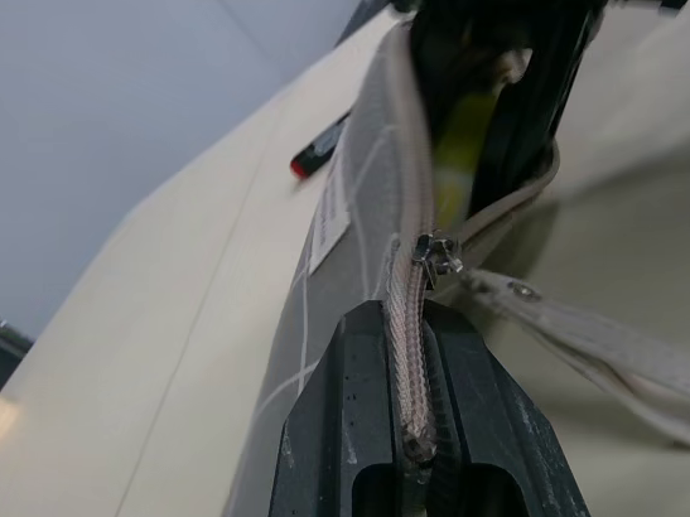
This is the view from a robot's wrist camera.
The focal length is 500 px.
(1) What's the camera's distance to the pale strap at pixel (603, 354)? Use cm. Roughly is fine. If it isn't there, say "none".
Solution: 11 cm
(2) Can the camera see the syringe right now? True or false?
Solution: false
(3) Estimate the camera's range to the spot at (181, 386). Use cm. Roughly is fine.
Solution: 29 cm
